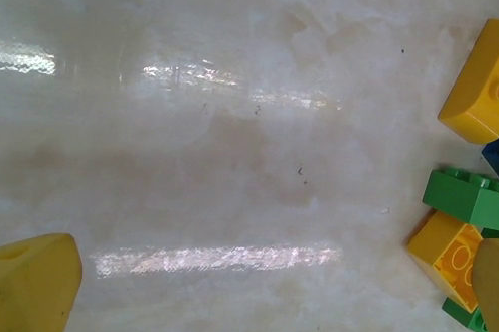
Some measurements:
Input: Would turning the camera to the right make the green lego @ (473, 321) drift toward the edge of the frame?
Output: no
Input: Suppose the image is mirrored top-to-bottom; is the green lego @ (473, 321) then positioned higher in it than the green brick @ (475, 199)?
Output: yes
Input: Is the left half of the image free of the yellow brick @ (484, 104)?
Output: yes
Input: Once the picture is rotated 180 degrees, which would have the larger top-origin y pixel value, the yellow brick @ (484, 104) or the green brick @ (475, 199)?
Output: the yellow brick
